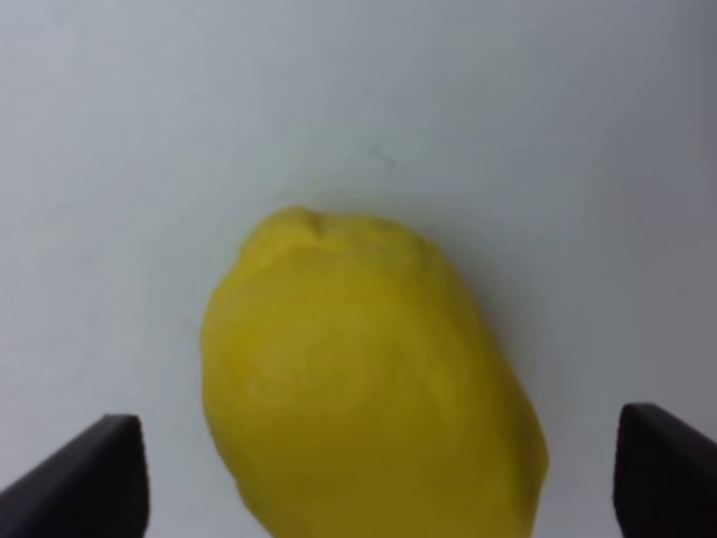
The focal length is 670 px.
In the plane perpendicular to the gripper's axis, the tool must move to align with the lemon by 2 mm to the left and 10 mm up.
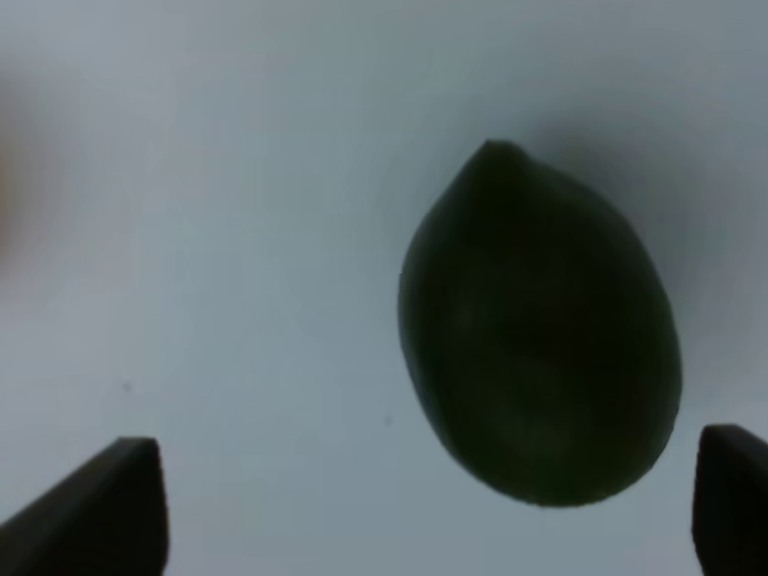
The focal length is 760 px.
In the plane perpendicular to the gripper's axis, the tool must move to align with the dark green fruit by 22 mm to the right and 7 mm up.
